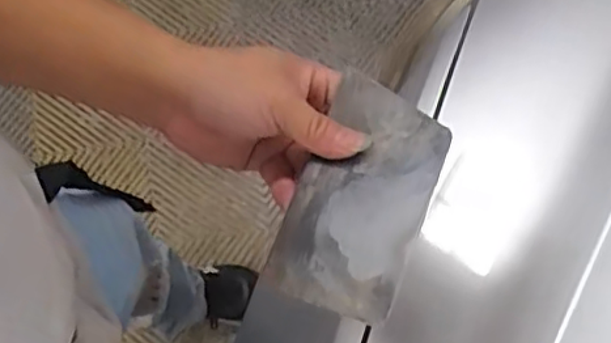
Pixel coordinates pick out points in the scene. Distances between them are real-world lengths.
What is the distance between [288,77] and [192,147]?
0.069 metres

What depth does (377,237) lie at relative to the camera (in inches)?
15.32

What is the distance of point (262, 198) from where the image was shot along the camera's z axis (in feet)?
4.584

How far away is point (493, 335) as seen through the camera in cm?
49.1

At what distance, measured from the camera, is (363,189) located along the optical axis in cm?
40.3

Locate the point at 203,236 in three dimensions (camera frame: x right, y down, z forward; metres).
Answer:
(-0.189, 0.121, 1.387)

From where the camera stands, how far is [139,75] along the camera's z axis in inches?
15.84

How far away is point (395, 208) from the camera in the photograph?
39.3cm

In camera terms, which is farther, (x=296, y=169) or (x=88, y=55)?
(x=296, y=169)

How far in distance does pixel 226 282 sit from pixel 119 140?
12.80 inches

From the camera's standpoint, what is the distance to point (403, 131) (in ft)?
1.338

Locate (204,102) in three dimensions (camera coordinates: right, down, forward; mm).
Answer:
(-54, -37, 404)

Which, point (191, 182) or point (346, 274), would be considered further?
point (191, 182)

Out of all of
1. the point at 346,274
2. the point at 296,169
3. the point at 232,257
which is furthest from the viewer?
the point at 232,257

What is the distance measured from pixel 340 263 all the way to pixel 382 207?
0.124ft

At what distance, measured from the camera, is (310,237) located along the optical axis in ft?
1.324

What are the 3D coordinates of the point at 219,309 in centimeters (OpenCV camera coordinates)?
(-15.4, 24.8, 133.3)

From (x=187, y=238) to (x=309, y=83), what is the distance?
99.8 centimetres

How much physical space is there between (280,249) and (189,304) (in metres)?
0.799

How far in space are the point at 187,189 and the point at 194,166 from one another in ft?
0.141

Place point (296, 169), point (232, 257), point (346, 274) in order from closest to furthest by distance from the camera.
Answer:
point (346, 274)
point (296, 169)
point (232, 257)

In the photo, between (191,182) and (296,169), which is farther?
(191,182)

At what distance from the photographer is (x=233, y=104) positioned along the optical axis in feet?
1.313
